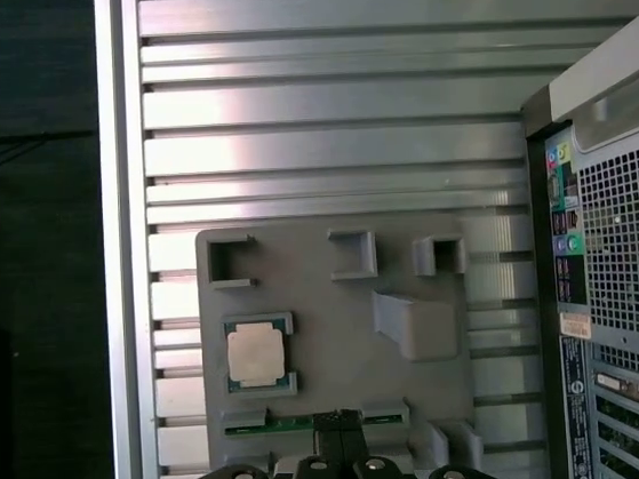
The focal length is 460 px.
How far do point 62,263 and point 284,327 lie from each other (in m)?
1.079

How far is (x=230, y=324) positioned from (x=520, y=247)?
0.249 m

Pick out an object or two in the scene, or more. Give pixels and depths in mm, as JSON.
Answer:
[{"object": "narrow green memory stick", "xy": [290, 424], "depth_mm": 348}, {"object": "holder", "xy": [324, 320], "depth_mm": 368}, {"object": "cpu", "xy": [257, 356], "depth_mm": 349}]

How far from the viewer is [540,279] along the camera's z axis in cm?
36.7

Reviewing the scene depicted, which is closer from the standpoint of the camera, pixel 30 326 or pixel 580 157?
pixel 580 157

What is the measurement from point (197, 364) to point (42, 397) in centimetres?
107.0

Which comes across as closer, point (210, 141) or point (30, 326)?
point (210, 141)

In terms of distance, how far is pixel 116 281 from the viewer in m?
0.370

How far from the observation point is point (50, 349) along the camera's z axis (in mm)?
1180

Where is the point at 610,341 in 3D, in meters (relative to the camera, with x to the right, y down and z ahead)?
(0.196, 0.069, 0.304)

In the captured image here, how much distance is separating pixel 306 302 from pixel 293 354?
0.144 feet

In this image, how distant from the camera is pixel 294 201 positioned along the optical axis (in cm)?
38.1

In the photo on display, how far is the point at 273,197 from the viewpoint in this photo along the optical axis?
0.382 m

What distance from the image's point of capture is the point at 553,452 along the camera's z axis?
0.360 meters

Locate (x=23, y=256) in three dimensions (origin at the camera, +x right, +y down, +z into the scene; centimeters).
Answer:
(-80.2, 4.6, 120.0)

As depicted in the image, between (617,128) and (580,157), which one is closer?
(617,128)

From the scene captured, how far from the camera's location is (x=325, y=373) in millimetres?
366

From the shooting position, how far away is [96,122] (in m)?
1.243
